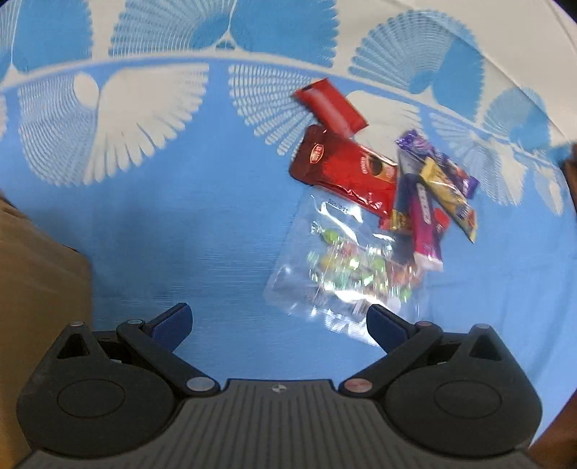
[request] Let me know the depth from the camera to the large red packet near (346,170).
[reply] around 10.3 inches
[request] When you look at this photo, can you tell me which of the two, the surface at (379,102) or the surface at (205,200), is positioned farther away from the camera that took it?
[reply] the surface at (379,102)
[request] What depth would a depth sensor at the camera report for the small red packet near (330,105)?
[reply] around 11.0 inches
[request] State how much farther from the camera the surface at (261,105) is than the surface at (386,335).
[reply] around 6.3 inches
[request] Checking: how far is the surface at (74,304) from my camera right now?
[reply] around 6.2 inches
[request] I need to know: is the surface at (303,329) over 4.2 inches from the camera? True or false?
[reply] true
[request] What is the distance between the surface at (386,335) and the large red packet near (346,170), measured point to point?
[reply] around 7.5 inches
